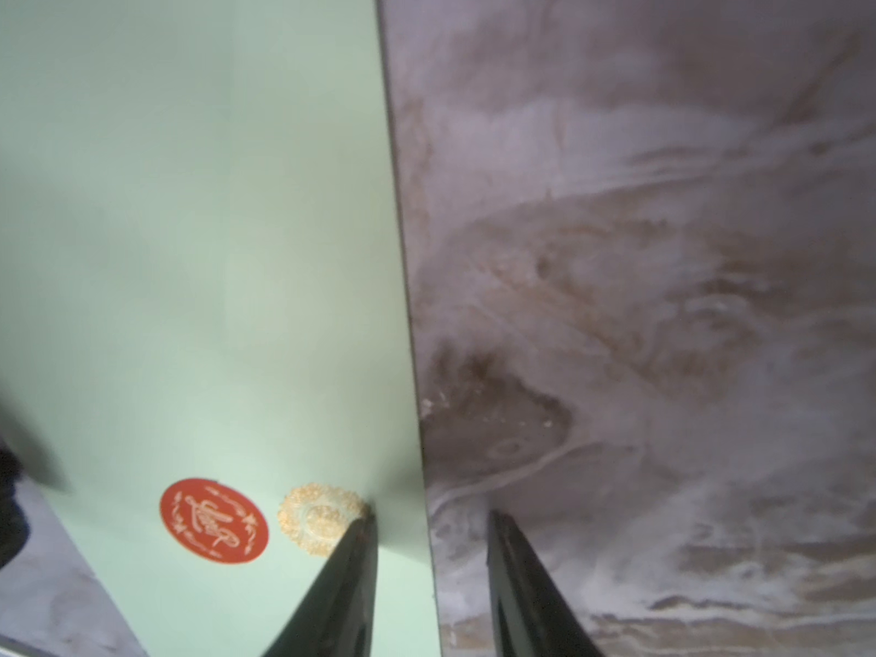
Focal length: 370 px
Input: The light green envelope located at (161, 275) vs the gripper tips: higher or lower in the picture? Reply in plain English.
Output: In the picture, the light green envelope located at (161, 275) appears higher than the gripper tips.
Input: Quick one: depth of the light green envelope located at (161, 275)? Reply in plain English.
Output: 3 in.
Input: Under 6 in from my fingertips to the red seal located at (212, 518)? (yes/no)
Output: Yes
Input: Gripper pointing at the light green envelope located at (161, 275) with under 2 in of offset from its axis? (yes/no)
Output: No
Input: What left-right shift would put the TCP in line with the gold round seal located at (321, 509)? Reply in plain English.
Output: About 1 in to the left.
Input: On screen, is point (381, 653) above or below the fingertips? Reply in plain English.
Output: In the 2D image, point (381, 653) is below the fingertips.
